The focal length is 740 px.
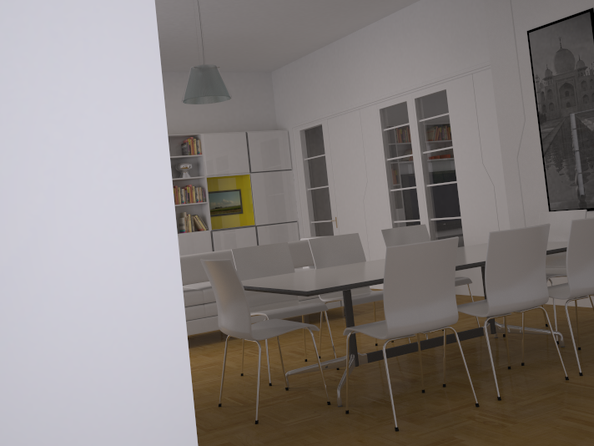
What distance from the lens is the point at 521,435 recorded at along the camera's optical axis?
3.52m

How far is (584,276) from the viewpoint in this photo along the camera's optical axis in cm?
452

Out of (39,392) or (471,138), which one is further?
(471,138)

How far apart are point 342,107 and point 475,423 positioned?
7103 mm

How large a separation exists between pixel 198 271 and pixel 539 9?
4.07 metres

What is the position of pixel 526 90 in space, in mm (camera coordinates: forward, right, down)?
(7115, 2250, -1293)

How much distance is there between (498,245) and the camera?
414 centimetres

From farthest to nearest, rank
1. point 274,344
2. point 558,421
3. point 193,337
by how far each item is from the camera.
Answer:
point 193,337 > point 274,344 > point 558,421

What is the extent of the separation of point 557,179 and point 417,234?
1.59 metres

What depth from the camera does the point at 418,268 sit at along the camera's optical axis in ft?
12.7

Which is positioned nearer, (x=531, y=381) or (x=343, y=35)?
(x=531, y=381)

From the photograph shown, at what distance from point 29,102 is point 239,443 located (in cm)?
301

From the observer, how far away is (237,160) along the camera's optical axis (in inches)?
449

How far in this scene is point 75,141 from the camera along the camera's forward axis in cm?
126

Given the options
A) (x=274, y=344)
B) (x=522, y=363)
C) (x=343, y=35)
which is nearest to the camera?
(x=522, y=363)

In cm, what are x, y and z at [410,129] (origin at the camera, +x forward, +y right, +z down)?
(907, 140, -115)

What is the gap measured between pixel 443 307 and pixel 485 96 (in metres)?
4.44

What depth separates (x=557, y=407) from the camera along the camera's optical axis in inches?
153

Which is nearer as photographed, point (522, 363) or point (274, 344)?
point (522, 363)

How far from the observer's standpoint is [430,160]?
8871 millimetres

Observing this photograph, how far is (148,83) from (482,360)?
14.1 ft

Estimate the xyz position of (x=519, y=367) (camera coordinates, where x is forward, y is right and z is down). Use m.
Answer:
(4.81, 1.44, 0.93)

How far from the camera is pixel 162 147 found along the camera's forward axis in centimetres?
133
